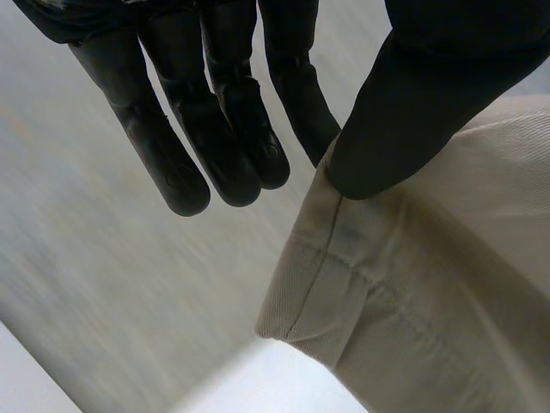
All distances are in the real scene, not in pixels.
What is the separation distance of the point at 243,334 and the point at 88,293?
301 millimetres

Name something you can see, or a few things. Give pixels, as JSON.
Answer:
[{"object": "shorts", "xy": [412, 284]}]

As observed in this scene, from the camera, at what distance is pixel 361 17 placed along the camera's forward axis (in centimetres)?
72.1

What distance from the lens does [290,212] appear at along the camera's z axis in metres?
0.691

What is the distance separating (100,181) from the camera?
0.621 meters

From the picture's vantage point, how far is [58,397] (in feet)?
1.905

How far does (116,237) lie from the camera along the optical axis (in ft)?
2.057

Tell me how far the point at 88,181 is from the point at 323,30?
55.8cm

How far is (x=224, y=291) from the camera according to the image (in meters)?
0.666

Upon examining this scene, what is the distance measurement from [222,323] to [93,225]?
30.6 centimetres

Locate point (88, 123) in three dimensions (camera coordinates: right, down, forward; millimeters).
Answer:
(-344, -158, 616)

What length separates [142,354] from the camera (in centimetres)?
63.8

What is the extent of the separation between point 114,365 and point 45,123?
0.462m

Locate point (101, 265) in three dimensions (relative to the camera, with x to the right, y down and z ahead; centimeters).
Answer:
(-32.3, 10.4, 62.3)

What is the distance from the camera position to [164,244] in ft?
2.111
